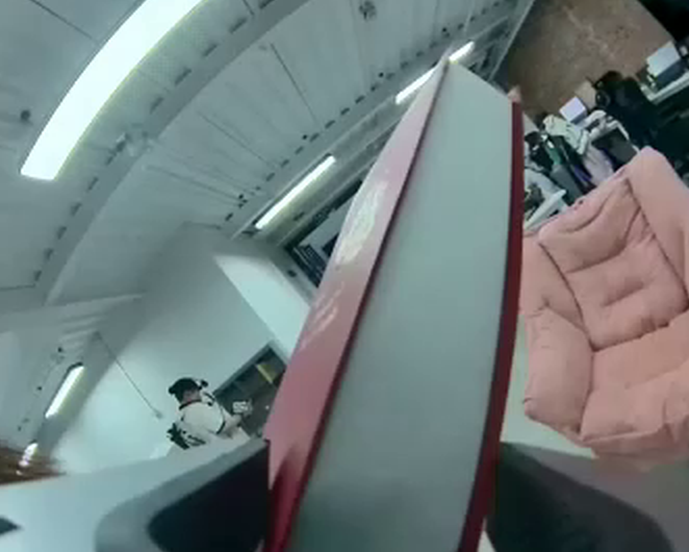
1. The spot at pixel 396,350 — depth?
about 8.4 cm
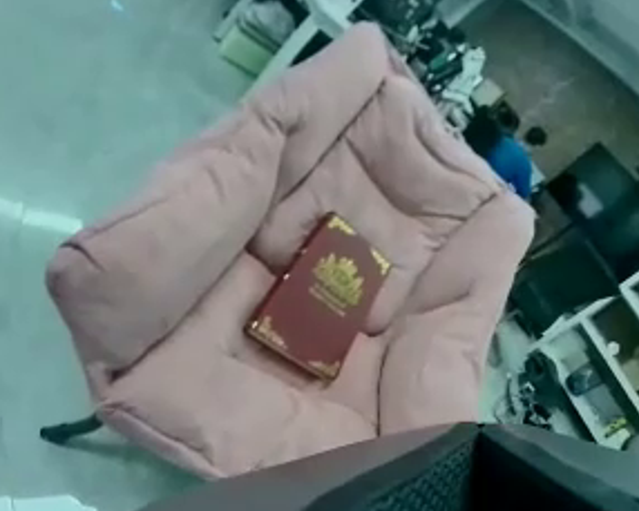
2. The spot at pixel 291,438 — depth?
about 48.2 cm
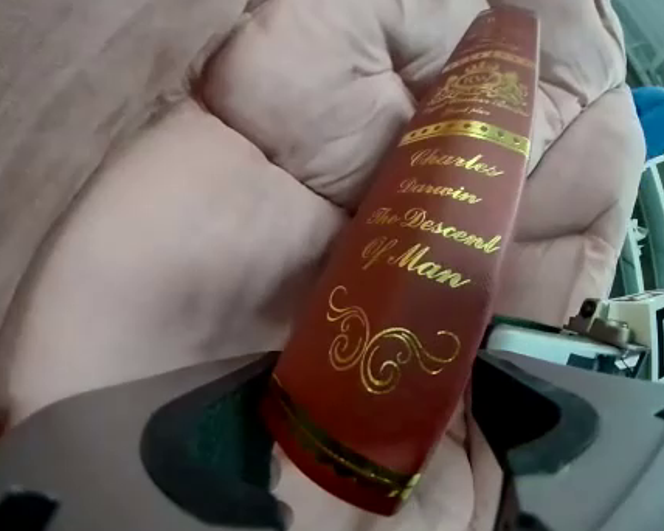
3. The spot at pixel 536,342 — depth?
about 10.5 cm
